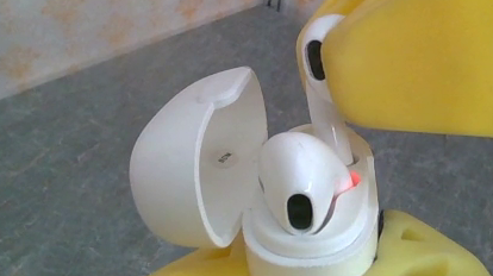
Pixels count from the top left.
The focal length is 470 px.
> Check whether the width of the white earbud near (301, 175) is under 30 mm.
yes
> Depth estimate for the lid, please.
approx. 77 mm
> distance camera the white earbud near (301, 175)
approx. 69 mm
